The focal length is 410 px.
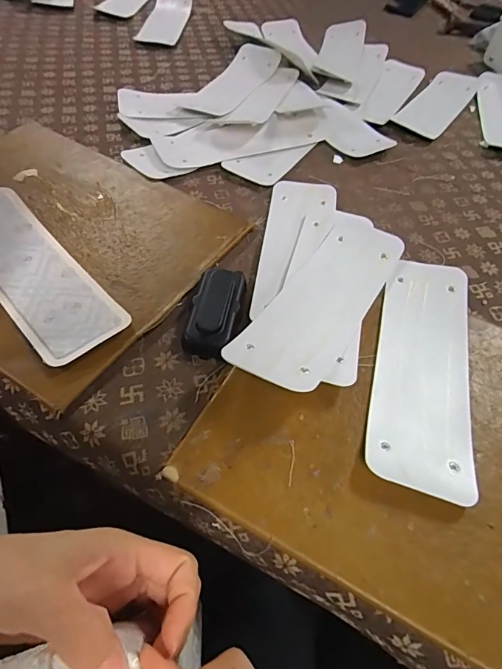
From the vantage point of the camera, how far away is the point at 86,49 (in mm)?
823

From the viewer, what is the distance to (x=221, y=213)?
0.534 metres

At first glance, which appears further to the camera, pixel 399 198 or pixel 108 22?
pixel 108 22

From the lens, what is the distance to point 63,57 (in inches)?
31.63

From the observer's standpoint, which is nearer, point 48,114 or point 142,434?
point 142,434

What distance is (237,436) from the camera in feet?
1.125

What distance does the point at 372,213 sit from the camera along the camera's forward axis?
0.556 meters

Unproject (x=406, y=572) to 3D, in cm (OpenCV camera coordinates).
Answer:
(10.7, 16.5, 28.6)

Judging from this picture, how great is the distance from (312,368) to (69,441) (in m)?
0.223

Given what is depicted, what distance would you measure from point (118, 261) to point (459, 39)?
41.43 inches

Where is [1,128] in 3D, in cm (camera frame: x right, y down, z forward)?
(-37.7, -31.0, 62.4)

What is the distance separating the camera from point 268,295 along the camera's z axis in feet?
1.423

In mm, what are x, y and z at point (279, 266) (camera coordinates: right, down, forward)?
(32, -78, 471)

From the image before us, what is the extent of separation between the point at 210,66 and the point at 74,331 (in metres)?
0.694

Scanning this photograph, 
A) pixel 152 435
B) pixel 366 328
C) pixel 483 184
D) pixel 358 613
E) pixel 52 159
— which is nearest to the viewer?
pixel 358 613

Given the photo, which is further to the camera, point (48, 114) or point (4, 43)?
point (4, 43)

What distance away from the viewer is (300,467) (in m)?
0.328

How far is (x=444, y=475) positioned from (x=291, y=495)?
0.398 ft

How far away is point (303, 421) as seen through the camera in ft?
1.162

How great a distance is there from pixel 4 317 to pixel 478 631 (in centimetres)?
45.9

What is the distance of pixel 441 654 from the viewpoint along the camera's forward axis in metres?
0.270

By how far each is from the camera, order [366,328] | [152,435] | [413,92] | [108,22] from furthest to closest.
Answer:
1. [108,22]
2. [413,92]
3. [366,328]
4. [152,435]

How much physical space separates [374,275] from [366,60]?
2.157 feet
